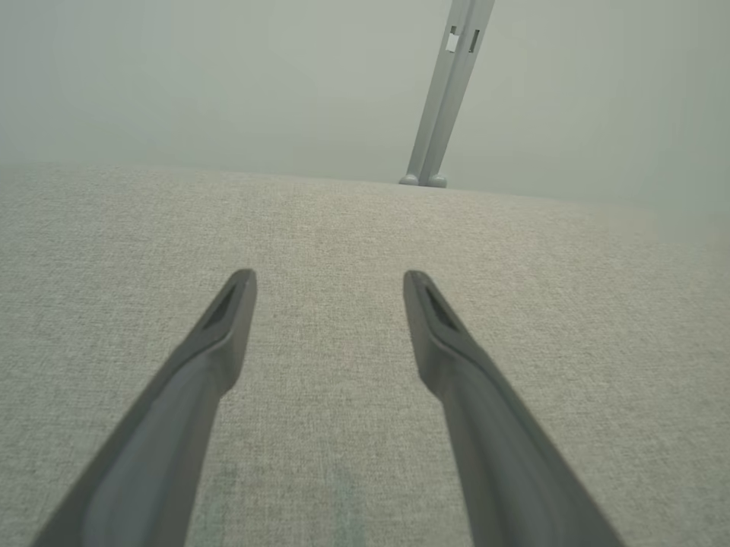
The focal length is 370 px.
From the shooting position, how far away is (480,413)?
0.239 ft

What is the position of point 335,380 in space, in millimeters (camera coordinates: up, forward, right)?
(-50, 176, -13)

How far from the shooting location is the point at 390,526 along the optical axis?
0.137 m

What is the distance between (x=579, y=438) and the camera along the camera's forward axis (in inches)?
7.10

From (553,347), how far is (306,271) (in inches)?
5.75

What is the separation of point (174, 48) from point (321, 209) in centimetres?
42.3

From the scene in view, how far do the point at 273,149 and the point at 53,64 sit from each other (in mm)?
345

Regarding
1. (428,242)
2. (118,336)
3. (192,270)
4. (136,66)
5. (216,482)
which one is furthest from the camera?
(136,66)

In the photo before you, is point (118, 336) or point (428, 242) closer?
point (118, 336)

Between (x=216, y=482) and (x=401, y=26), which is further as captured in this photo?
(x=401, y=26)

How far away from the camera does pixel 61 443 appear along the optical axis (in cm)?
12.9

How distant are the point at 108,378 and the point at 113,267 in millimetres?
79

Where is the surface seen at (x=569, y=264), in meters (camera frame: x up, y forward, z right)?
(0.007, 0.294, 0.150)

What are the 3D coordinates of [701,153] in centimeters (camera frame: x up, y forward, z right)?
(25.0, 82.6, 70.1)

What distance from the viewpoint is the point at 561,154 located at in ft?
2.581

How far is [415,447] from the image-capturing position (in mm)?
161

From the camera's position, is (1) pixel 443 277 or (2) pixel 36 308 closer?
(2) pixel 36 308

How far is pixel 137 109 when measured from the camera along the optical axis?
53.5 centimetres

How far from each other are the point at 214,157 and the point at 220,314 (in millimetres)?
618

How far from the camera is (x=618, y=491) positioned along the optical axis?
0.166m

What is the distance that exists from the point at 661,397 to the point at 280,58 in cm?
59.4

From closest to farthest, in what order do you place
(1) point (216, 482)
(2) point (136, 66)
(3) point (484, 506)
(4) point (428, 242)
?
(3) point (484, 506) → (1) point (216, 482) → (4) point (428, 242) → (2) point (136, 66)

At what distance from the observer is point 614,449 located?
18.0 centimetres
